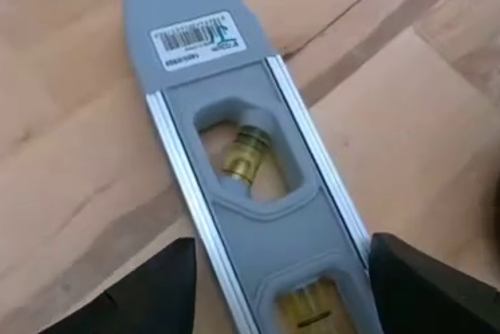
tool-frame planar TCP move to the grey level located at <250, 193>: left by 9 mm and up by 21 mm
